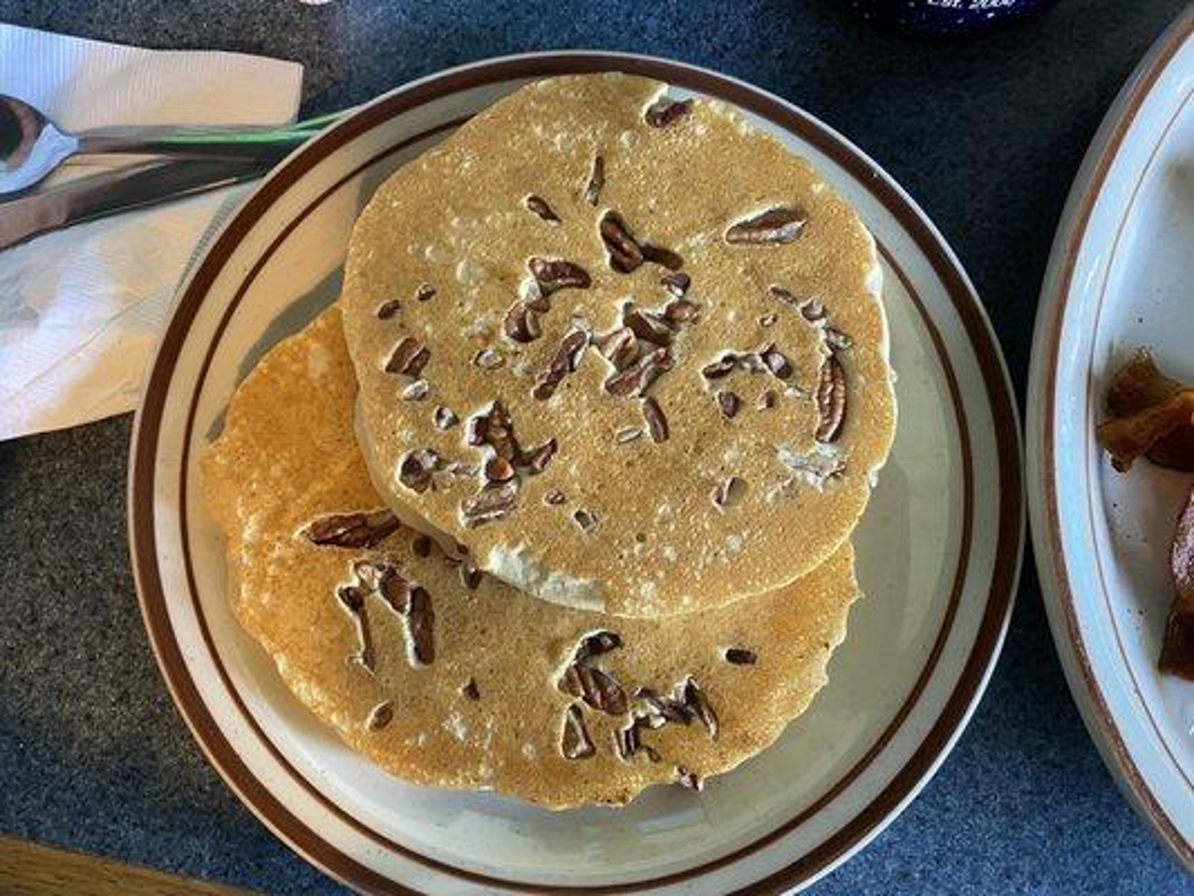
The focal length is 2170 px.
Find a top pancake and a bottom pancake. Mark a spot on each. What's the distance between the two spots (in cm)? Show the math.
Top pancake: at (621, 348), depth ≈ 59.2 cm
Bottom pancake: at (476, 630), depth ≈ 60.2 cm
Gap across the image ≈ 8.7 cm
Depth gap = 60.2 − 59.2 = 1.0 cm
Total distance = √(gap across the image² + depth gap²) = √(8.7² + 1.0²) = 8.8 cm
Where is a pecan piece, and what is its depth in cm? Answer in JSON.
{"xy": [352, 529], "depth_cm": 60.6}
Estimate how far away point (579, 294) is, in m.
0.592
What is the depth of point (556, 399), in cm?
58.8
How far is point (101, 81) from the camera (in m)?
0.665
